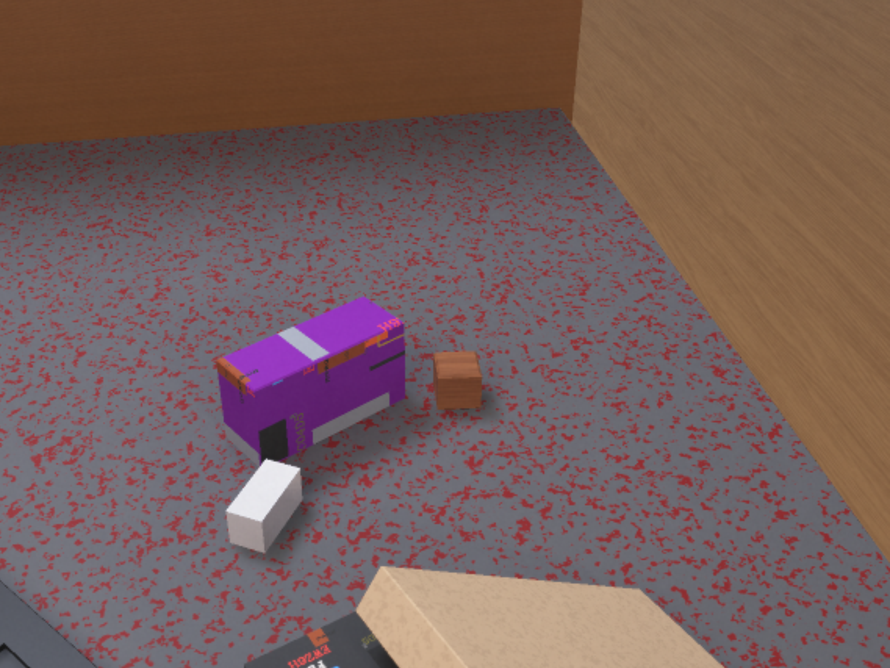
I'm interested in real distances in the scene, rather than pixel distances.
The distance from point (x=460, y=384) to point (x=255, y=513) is 133 millimetres.
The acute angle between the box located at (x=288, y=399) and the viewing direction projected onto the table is 48°.
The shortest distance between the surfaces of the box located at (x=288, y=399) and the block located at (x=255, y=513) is 14 millimetres.
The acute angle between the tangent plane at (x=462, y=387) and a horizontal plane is 90°.
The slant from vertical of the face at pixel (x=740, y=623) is 90°.
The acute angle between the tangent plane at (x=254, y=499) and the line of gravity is 90°.
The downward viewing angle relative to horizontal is 34°.
